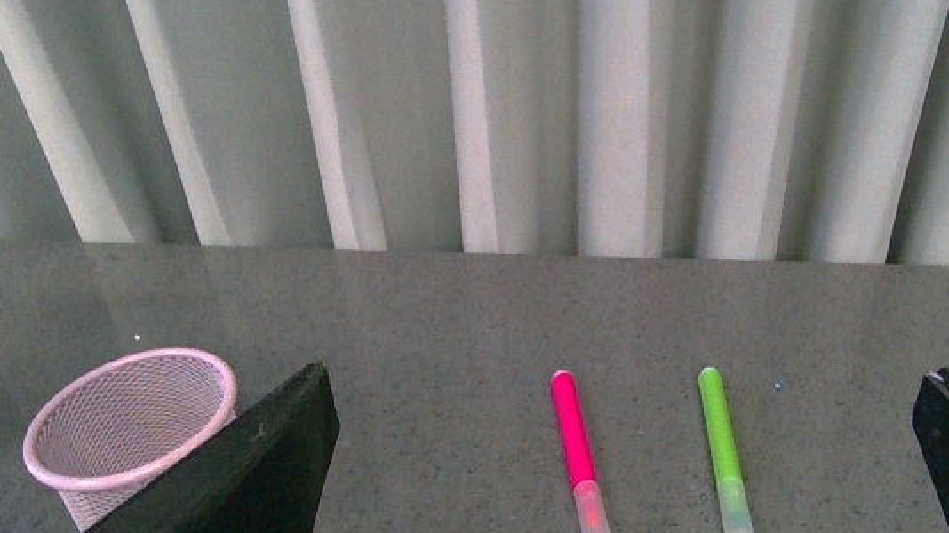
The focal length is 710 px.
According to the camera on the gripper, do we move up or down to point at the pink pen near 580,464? Down
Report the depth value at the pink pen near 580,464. 42.1 cm
